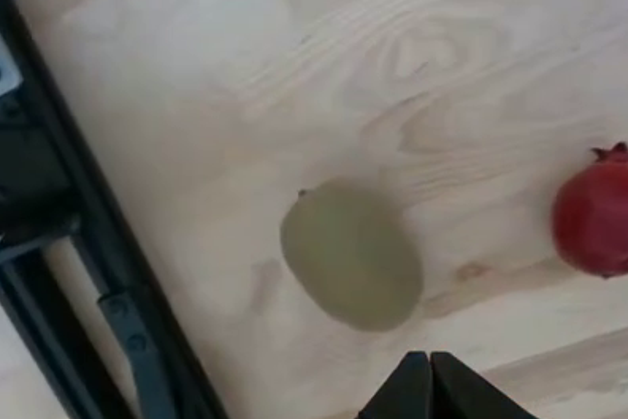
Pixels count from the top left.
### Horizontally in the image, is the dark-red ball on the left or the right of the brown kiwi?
Right

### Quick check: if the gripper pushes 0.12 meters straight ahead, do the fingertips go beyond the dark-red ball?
Yes

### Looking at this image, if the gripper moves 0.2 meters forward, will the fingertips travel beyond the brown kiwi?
Yes

